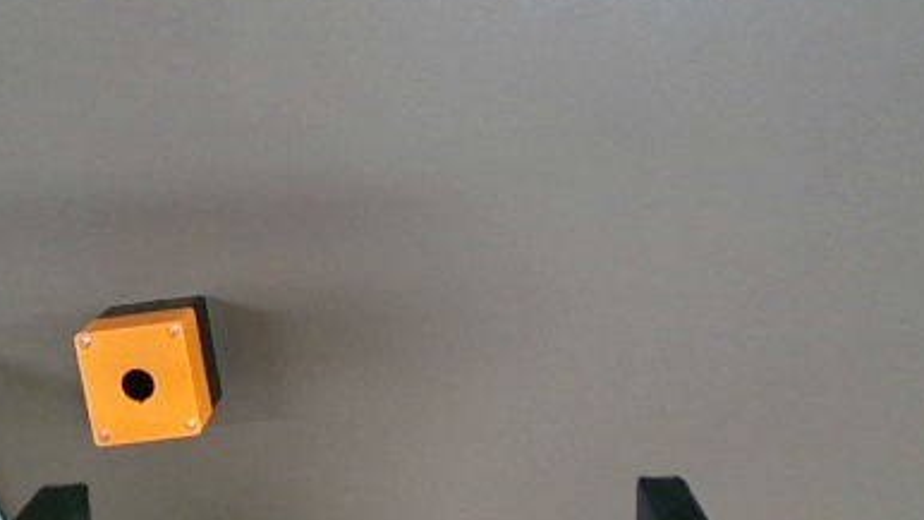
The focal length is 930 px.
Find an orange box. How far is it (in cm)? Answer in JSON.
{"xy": [147, 360], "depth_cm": 60.0}
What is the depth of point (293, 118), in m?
0.641
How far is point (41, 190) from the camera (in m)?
0.649
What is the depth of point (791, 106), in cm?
63.6
